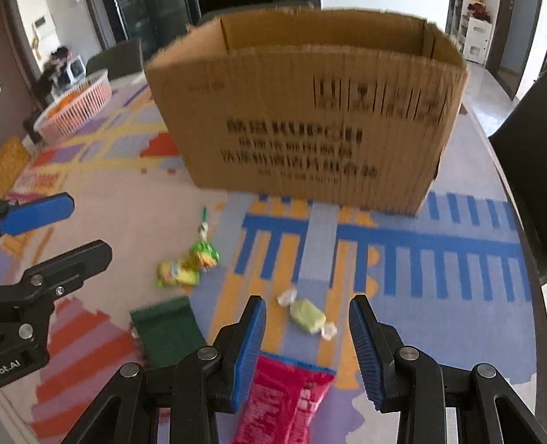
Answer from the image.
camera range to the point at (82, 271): 11.1 centimeters
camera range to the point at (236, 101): 17.8 centimeters
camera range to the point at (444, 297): 17.8 centimeters
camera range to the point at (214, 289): 21.9 centimeters
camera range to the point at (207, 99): 18.2 centimeters
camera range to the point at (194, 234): 25.7 centimeters
